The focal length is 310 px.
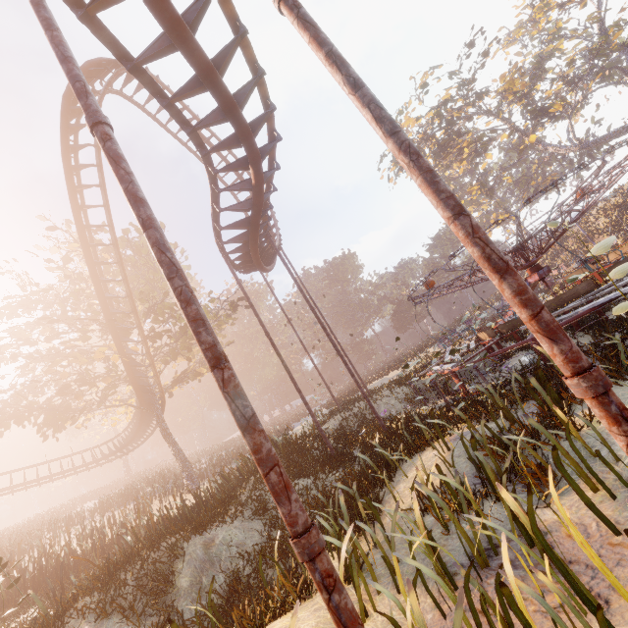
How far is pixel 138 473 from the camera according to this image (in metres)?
44.6

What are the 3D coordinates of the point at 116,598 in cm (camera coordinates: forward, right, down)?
(704, -443, 637)

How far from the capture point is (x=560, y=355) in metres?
2.00

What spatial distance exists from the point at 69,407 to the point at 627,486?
2384 centimetres

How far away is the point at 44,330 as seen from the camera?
57.0ft

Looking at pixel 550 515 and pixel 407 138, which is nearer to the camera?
pixel 407 138

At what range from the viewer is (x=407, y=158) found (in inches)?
93.7

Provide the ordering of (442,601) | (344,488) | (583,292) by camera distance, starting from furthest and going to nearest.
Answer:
(583,292) → (344,488) → (442,601)

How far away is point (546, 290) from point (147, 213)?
32.3 m

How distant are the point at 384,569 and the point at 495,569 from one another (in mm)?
1593

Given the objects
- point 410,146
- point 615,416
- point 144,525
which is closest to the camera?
point 615,416

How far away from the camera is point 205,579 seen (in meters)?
7.14

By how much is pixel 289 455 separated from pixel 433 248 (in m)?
63.7

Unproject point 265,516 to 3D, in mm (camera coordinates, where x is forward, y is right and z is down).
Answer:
(9086, -1405, 5863)

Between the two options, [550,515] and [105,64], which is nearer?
[550,515]

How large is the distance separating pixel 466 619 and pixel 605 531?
6.88ft

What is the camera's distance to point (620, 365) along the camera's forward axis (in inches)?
230

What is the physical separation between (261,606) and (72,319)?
64.6ft

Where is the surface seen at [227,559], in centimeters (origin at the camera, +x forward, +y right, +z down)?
(759, -210, 594)

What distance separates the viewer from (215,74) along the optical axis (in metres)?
5.95

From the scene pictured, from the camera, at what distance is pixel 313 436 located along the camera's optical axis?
14.2 m

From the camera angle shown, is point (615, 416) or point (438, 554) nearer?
point (615, 416)

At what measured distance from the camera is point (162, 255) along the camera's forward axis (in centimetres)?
258
